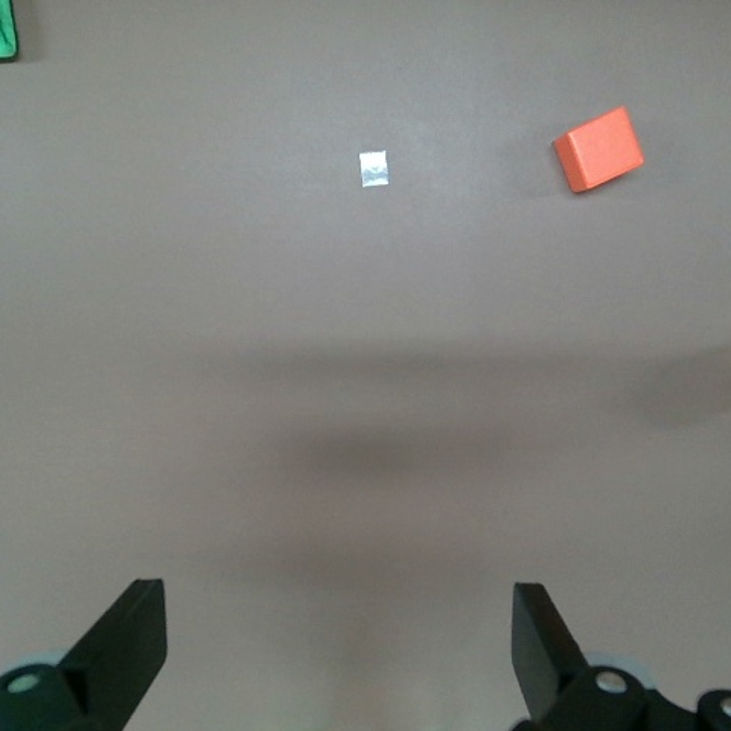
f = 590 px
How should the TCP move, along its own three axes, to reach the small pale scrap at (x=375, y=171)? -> Right: 0.7 cm / up: 21.1 cm / forward: 39.2 cm
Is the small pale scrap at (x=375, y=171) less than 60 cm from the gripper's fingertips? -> Yes
